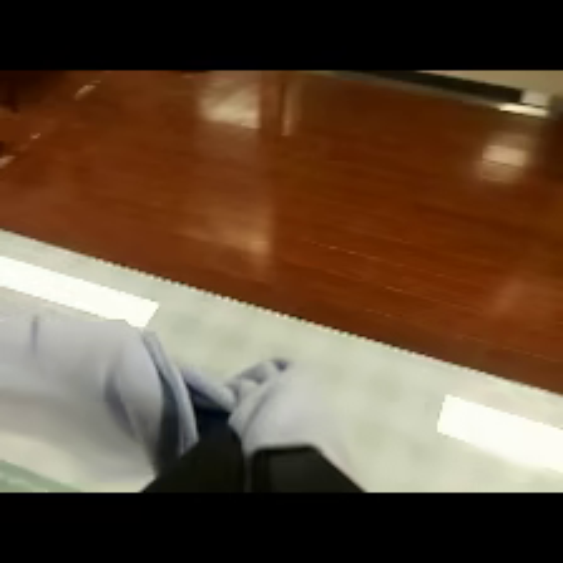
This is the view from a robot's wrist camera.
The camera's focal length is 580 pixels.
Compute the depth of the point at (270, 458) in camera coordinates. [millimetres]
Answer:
roughly 154 millimetres
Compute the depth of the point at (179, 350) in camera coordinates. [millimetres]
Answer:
roughly 835 millimetres
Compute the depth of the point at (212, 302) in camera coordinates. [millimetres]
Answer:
roughly 893 millimetres
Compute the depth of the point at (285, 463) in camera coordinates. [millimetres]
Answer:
roughly 147 millimetres
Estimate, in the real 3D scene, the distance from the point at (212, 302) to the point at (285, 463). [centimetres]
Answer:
roughly 75.0 centimetres
